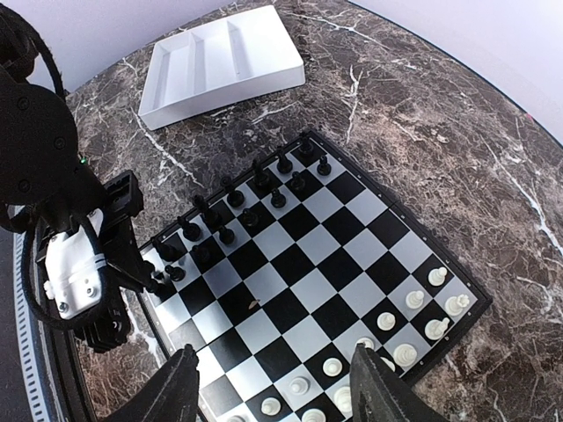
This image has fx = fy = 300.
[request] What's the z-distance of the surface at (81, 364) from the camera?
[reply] The z-distance from the camera to the surface at (81, 364) is 0.283 meters.
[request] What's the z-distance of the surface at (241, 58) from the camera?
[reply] The z-distance from the camera to the surface at (241, 58) is 0.498 meters.
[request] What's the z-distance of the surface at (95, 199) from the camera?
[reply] The z-distance from the camera to the surface at (95, 199) is 0.200 meters.
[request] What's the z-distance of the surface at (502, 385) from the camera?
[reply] The z-distance from the camera to the surface at (502, 385) is 0.194 meters.
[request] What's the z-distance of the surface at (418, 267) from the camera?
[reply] The z-distance from the camera to the surface at (418, 267) is 0.256 meters.
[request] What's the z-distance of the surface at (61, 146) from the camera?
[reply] The z-distance from the camera to the surface at (61, 146) is 0.115 meters.
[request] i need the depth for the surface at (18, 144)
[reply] Seen from the camera, the surface at (18, 144) lies at a depth of 0.099 meters.
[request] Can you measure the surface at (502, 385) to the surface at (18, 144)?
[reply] Measured point to point, the surface at (502, 385) and the surface at (18, 144) are 0.395 meters apart.
